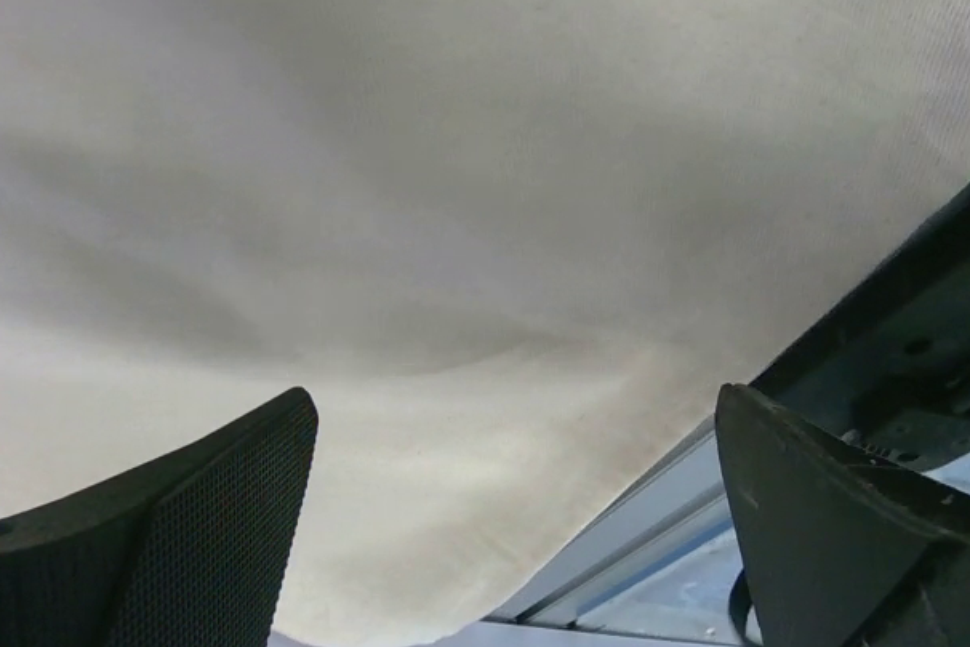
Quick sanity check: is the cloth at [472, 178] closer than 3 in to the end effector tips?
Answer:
yes
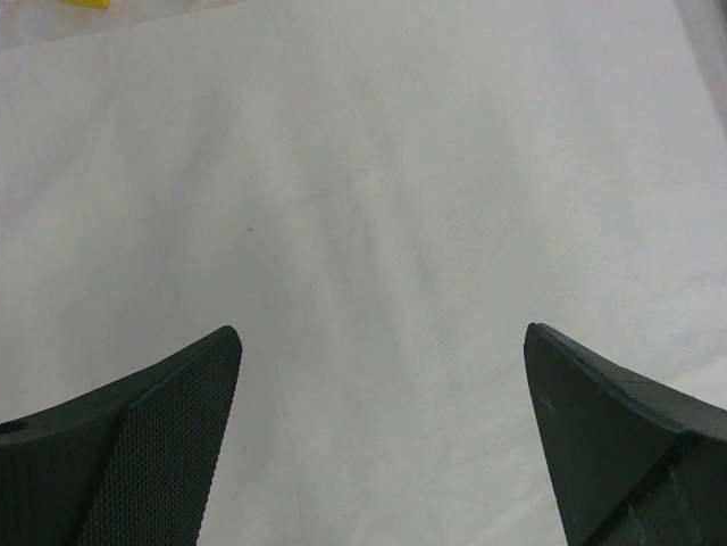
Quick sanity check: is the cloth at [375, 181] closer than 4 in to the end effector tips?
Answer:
no
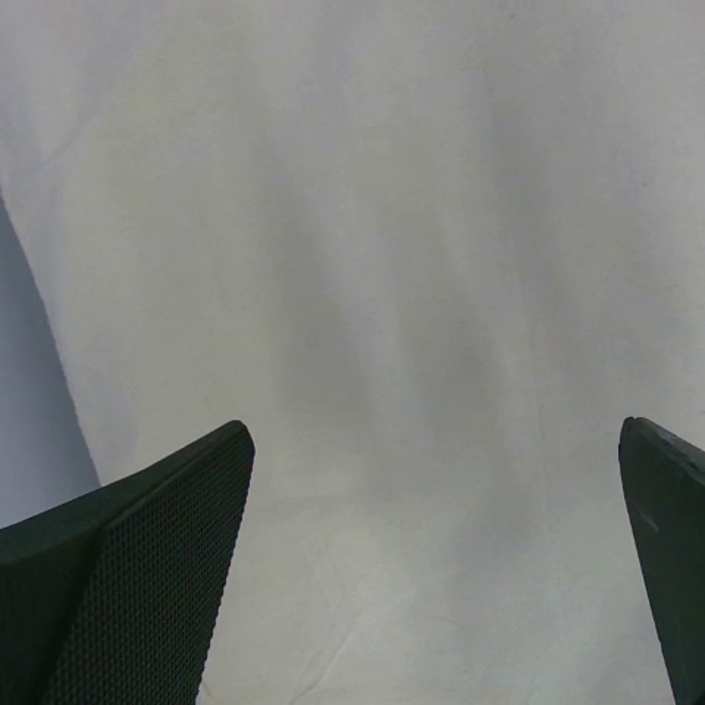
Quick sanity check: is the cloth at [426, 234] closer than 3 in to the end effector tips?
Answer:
no
